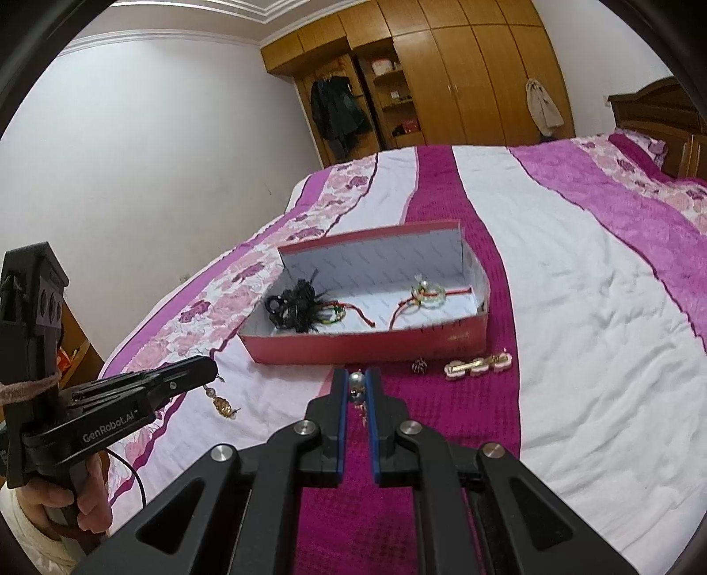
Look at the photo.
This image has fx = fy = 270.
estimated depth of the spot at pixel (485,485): 2 in.
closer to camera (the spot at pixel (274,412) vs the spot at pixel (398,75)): The spot at pixel (274,412).
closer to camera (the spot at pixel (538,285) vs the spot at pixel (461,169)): The spot at pixel (538,285).
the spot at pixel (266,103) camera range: 83 in.
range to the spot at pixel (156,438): 9 in.
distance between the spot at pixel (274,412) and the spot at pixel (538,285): 13 in.
